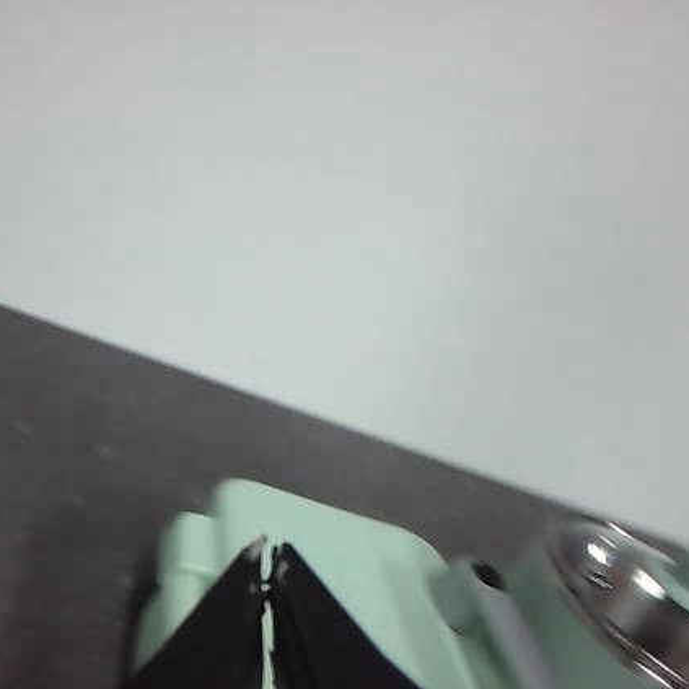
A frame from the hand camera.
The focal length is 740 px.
Along the gripper's pointing direction, the lid near column 663, row 613 lies ahead of the fingertips by 0.252 meters.
In the left-right direction, the lid near column 663, row 613 is displaced from the claw by 0.227 meters right.
In the wrist camera frame, the gripper points at the lid near column 663, row 613 by going down.
